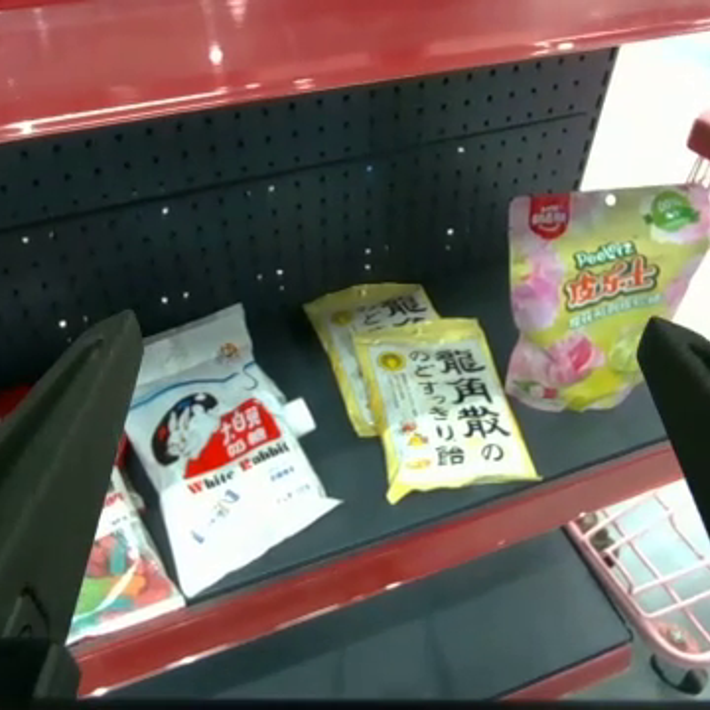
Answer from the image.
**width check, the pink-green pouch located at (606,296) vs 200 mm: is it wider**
no

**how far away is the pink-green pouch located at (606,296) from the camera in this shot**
about 546 mm

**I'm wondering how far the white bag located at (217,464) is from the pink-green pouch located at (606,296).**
about 354 mm

